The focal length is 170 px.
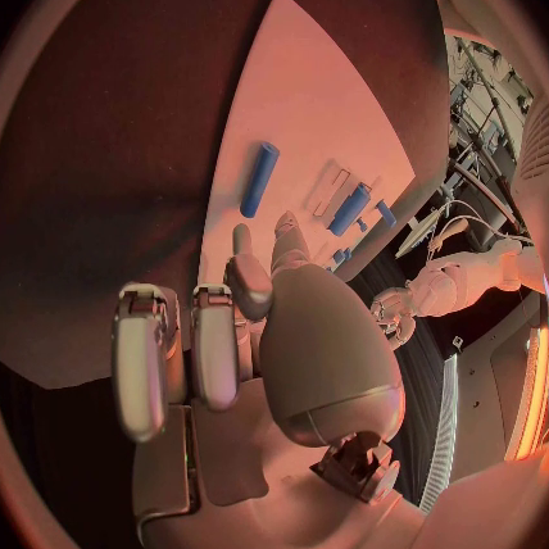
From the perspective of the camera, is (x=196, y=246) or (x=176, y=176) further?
(x=196, y=246)

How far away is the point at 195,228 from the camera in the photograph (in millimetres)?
142

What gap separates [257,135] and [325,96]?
59 millimetres

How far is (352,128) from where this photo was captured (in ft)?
0.440

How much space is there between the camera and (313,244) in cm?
27.8

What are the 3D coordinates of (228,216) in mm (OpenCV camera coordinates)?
(-41, -42, 148)

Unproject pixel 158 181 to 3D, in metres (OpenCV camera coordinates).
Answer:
(-0.079, -0.050, 0.096)

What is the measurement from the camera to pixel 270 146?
10.7 centimetres

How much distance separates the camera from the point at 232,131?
95 millimetres

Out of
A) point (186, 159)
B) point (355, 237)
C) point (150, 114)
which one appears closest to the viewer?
point (150, 114)

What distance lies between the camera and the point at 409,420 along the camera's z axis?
3.301 ft

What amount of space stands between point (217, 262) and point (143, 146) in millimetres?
124

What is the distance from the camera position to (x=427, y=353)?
5.392ft

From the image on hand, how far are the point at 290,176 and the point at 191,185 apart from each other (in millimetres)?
86

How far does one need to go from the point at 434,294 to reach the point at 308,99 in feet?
1.389

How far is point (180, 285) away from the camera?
185 millimetres

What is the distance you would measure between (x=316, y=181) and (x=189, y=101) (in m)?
0.134

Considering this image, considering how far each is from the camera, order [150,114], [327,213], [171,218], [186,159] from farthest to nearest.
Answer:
1. [327,213]
2. [171,218]
3. [186,159]
4. [150,114]

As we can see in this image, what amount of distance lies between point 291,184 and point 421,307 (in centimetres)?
39.3

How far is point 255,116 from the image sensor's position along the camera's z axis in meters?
0.094

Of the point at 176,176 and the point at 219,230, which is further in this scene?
the point at 219,230

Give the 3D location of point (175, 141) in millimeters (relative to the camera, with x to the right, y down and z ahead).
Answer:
(-62, -65, 85)

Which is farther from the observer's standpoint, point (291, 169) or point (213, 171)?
point (291, 169)
